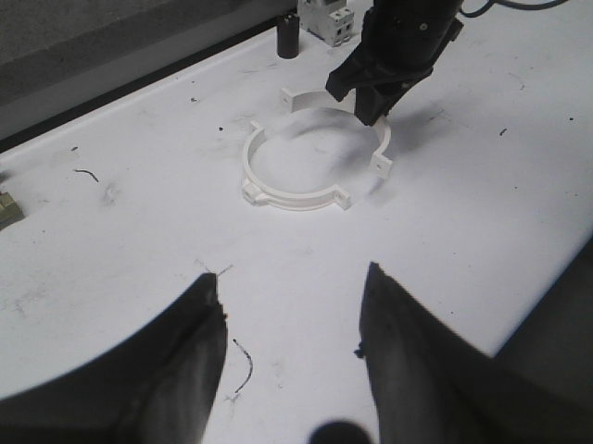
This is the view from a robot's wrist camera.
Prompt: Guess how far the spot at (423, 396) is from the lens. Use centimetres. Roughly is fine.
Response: It's about 8 centimetres away.

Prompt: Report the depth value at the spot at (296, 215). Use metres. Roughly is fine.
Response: 0.45 metres, roughly.

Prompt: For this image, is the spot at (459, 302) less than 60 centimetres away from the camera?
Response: yes

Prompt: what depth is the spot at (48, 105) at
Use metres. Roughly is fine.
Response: Maybe 0.51 metres.

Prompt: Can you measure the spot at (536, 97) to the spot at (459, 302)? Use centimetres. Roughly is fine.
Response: Close to 33 centimetres.

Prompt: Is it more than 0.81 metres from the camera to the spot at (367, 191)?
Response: no

